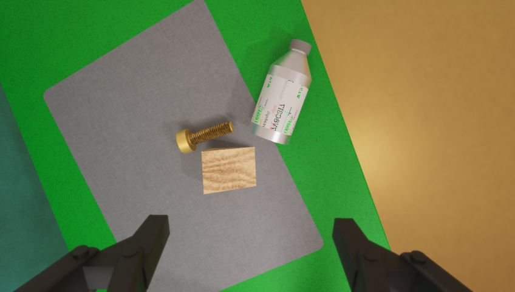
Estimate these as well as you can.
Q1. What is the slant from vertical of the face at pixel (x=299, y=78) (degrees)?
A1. about 61°

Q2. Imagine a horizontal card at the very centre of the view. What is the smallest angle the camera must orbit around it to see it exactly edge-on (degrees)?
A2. about 81°

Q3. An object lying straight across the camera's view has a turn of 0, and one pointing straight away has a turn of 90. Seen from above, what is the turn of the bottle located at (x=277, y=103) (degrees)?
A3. about 70°

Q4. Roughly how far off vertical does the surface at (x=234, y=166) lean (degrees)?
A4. about 54°

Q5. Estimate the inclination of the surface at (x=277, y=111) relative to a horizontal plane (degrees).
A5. about 6°

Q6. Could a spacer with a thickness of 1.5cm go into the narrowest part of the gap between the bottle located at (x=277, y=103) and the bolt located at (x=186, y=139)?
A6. yes

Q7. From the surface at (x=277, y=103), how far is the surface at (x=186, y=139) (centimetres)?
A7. about 15.6cm

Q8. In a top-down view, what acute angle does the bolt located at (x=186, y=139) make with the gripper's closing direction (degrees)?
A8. about 19°

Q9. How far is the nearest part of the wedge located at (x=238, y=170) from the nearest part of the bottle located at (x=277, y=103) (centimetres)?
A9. about 2.6cm

